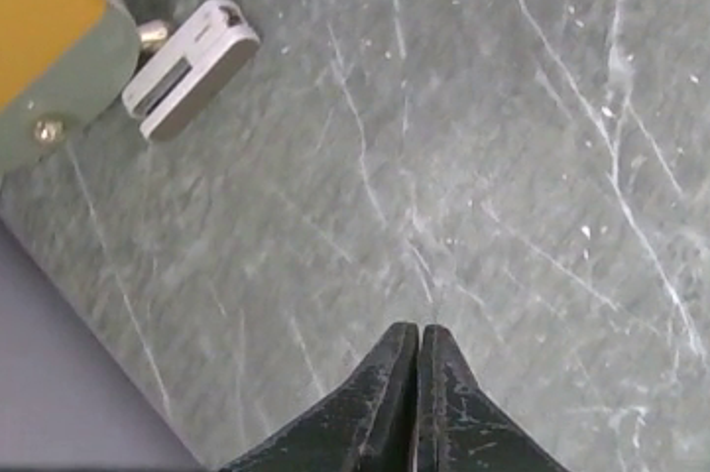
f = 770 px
- what depth is the white clip at pixel (213, 44) at
- about 489 mm
- width of the white clip at pixel (213, 44)?
- about 44 mm
